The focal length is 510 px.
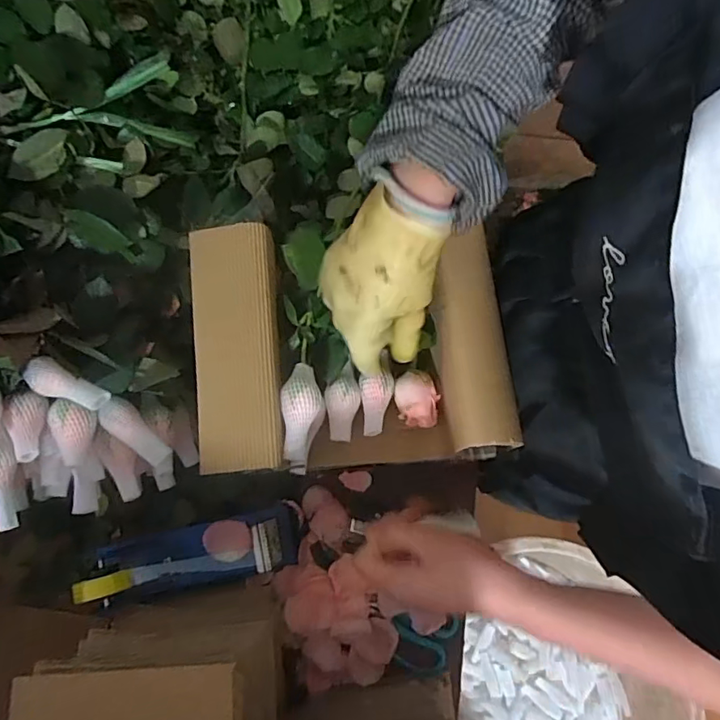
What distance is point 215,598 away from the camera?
19.54 inches

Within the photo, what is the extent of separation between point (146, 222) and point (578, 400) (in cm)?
43.1

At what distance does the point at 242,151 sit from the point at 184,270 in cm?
17.7

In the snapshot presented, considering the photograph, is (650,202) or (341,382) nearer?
(650,202)

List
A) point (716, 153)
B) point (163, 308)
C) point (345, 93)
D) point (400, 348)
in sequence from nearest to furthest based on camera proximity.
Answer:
point (716, 153)
point (400, 348)
point (163, 308)
point (345, 93)

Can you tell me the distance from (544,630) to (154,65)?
2.129ft

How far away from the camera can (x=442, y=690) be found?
1.645ft

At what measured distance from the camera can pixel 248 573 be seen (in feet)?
1.695

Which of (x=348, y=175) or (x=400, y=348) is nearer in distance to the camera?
(x=400, y=348)

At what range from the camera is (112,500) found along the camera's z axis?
560mm

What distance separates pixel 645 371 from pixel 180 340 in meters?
0.442

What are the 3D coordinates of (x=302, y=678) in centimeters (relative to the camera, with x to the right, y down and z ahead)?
(-5.9, 33.1, 53.2)

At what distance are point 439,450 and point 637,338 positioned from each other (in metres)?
0.261

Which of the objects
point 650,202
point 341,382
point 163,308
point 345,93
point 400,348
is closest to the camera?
point 650,202

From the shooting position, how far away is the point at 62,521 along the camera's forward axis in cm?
57.6

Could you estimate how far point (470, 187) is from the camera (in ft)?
1.092

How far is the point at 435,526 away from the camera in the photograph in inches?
16.23

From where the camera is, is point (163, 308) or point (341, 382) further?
point (163, 308)

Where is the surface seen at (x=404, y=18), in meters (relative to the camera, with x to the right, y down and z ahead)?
(0.055, -0.424, 0.635)

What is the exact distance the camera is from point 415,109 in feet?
1.099

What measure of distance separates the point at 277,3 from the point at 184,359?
514 mm

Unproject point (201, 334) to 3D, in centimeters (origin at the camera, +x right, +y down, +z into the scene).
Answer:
(-13.7, -2.2, 44.0)

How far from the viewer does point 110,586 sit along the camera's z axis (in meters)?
0.434
